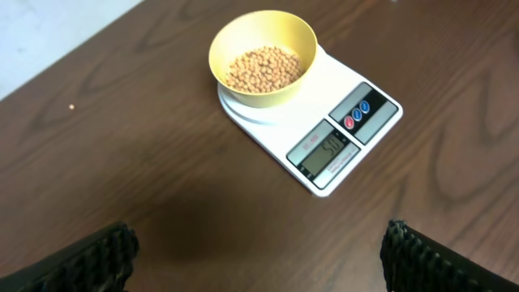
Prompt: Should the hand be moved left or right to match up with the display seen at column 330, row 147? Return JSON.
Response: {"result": "right"}

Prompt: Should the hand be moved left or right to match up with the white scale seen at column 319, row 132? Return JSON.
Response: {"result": "right"}

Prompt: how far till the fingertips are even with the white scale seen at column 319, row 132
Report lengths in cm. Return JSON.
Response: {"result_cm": 21}

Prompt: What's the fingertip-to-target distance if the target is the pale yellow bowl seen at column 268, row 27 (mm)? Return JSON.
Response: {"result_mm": 288}

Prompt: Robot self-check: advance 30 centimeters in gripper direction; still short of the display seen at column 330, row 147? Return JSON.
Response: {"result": false}

